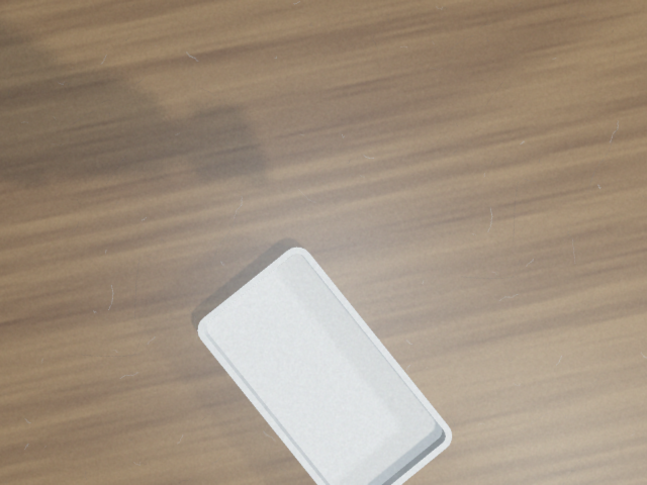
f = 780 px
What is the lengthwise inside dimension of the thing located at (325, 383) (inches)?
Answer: 4 in.
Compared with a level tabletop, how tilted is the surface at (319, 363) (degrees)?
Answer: 0 deg.
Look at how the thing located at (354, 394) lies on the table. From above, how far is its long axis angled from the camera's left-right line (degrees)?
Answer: 51 deg.
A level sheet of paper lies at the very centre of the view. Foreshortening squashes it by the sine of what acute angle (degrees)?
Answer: 89 deg.
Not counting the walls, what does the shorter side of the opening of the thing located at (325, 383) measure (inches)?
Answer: 2 in.
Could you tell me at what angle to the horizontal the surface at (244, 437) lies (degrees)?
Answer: 0 deg.
